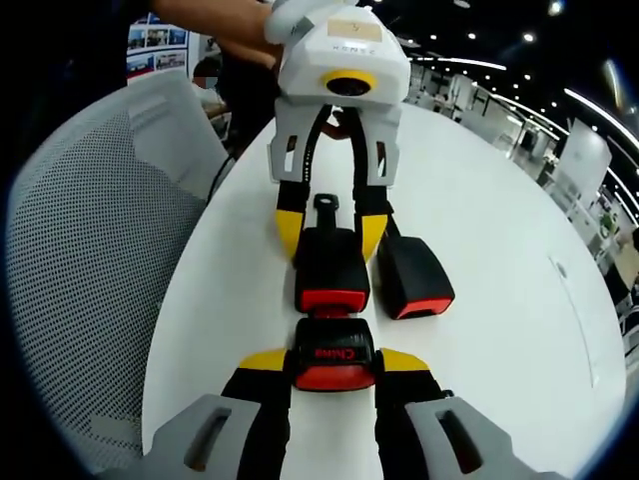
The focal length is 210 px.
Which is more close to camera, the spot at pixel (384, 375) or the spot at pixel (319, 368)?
spot at pixel (384, 375)
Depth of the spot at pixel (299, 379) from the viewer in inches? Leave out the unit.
4.0
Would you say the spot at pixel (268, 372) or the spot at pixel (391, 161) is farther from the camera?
spot at pixel (391, 161)
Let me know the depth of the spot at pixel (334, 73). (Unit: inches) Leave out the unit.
3.3
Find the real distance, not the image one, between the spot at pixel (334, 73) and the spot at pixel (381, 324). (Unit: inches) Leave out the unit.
6.8
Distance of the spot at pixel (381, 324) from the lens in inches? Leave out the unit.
6.1
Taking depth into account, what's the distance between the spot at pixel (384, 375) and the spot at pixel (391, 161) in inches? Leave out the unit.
5.7
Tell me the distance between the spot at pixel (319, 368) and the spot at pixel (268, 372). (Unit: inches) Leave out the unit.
1.3
